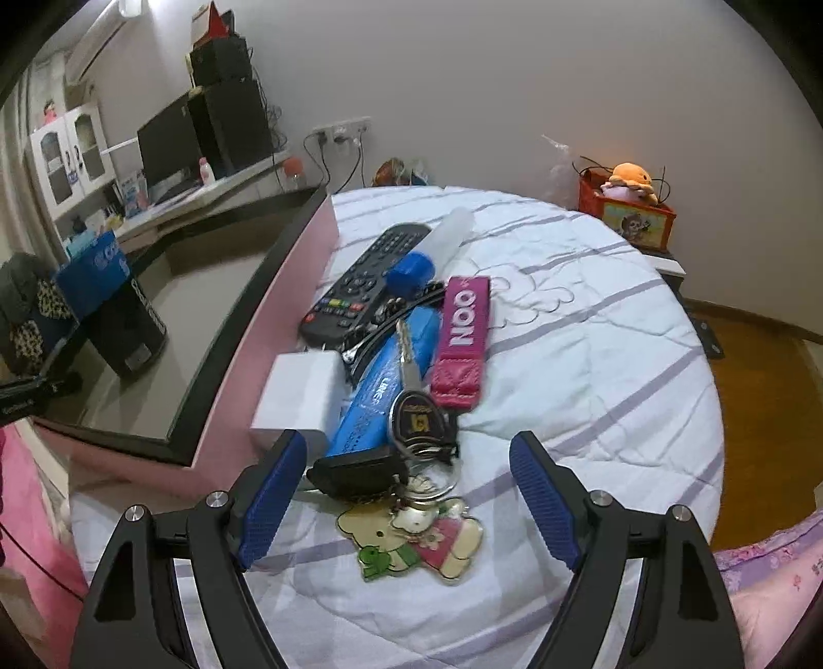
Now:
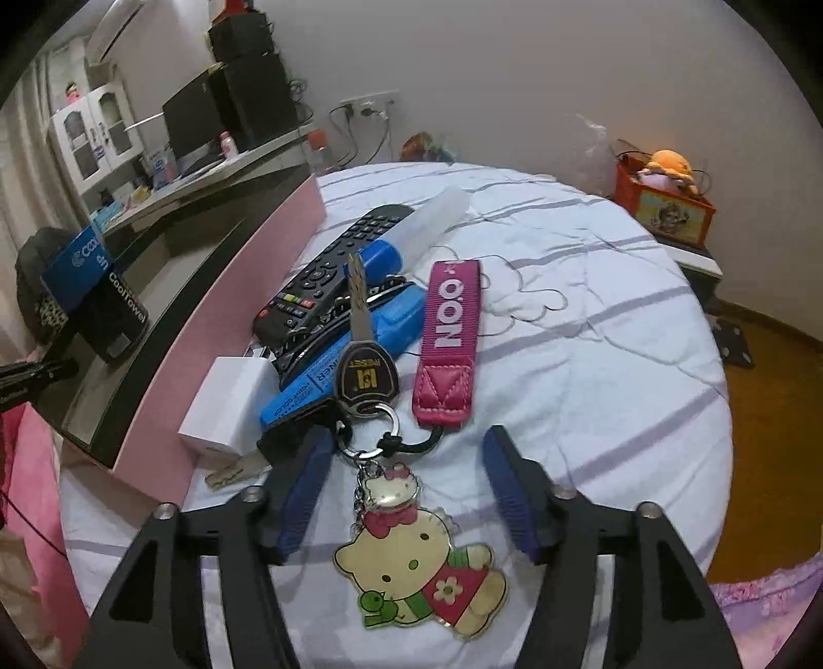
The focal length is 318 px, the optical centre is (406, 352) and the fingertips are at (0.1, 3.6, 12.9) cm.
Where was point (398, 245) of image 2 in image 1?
[429, 256]
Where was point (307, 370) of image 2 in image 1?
[372, 365]
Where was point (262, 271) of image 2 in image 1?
[301, 280]
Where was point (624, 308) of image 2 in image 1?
[617, 298]
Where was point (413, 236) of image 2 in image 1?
[438, 250]
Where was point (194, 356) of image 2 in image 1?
[258, 354]
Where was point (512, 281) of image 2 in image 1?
[527, 283]
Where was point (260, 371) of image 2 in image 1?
[332, 361]
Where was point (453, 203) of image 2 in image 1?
[463, 221]
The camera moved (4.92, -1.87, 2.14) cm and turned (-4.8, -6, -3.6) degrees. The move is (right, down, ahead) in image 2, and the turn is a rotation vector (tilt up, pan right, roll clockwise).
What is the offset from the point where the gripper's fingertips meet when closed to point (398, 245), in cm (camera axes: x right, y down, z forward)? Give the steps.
In image 1: (429, 256)
Lens distortion: small
Without the rotation = (429, 256) rotated by (4.8, 6, 3.6) degrees = (471, 227)
Shift in x = 471 - 398 = 73 px
Pixels from centre = 471 - 406 = 65 px
Depth = (focal length * move right - pixels from centre * move ahead) / shift = (318 * 4.92 - 65 * 2.14) / 73 = (1564.56 - 139.1) / 73 = 1425.46 / 73 = 19.5 cm
Right of the camera ~ -0.5 cm
Down from the camera ~ -6.9 cm
Offset = (right, down, depth) - fingertips = (-0.5, -6.9, 19.5) - (0.1, 3.6, 12.9) = (-0.6, -10.5, 6.6) cm
Is that point where the fingertips would close? no
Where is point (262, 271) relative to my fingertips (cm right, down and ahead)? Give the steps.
In image 1: (301, 280)
Lens distortion: too large to triangulate
Depth by eye ~ 19.5 cm
Right of the camera ~ -9.8 cm
Down from the camera ~ -5.5 cm
Offset = (right, down, depth) - fingertips = (-9.8, -5.5, 19.5) - (0.1, 3.6, 12.9) = (-9.9, -9.1, 6.6) cm
Is that point where the fingertips would close? no
